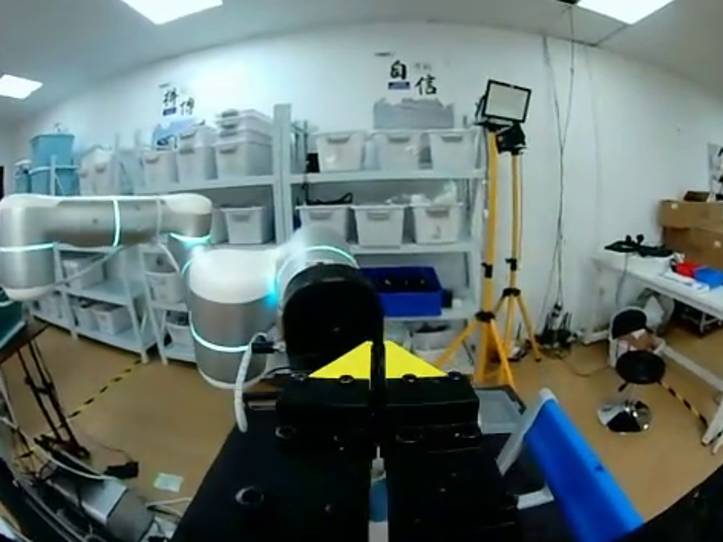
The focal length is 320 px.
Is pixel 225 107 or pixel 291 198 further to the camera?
pixel 225 107

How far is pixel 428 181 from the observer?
6.875ft

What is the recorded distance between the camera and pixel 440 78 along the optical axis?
204.1 cm

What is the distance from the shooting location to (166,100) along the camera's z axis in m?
2.193

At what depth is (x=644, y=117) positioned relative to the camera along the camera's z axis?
191.0 cm

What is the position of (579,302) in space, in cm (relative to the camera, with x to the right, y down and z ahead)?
(190.0, 34.0, 237.4)

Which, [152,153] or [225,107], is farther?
[225,107]

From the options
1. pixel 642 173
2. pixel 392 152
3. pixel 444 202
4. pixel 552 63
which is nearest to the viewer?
pixel 444 202

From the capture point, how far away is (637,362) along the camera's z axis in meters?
1.222

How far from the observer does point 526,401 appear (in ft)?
5.624

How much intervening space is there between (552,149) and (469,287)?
1.291 metres

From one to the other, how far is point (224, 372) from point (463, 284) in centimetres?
218.7

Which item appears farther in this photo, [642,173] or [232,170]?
[642,173]

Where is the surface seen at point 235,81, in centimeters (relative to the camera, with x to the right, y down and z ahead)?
(-105.0, -147.5, 213.3)

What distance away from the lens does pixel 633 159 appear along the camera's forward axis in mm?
2032

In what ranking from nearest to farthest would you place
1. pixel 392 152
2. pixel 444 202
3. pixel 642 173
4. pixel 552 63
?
pixel 444 202 < pixel 392 152 < pixel 552 63 < pixel 642 173

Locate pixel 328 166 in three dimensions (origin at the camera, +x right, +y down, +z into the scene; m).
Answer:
(-0.190, -0.586, 1.747)

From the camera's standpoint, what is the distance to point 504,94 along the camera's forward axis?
133.4 cm

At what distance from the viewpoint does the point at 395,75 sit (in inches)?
81.06

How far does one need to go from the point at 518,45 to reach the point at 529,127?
0.730 meters

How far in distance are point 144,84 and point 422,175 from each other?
8.932 ft

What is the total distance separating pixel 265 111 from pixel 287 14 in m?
0.785

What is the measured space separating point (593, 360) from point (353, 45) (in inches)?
120.22
